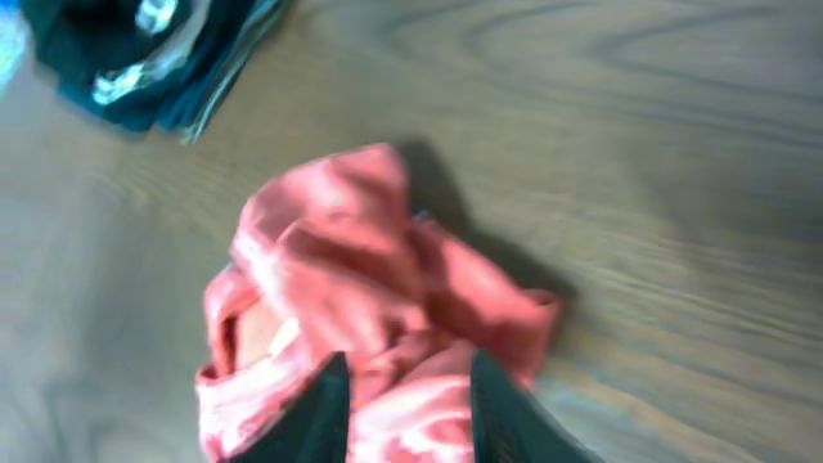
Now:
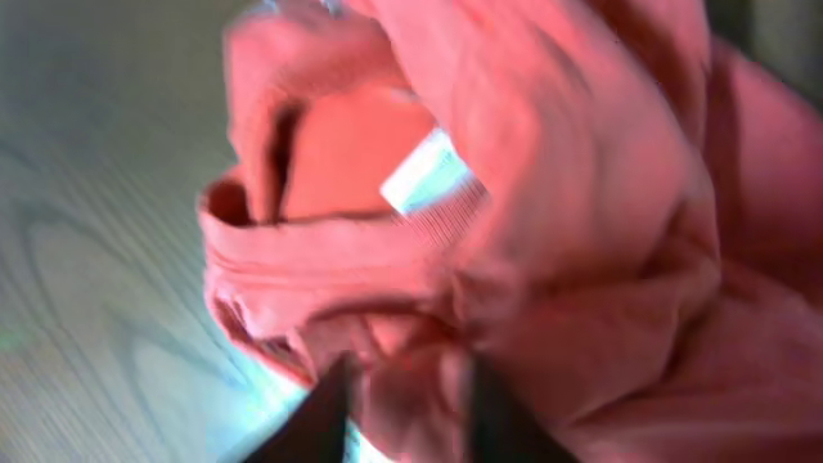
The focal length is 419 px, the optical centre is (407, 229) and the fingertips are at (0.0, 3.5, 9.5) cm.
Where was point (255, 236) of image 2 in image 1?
[221, 383]
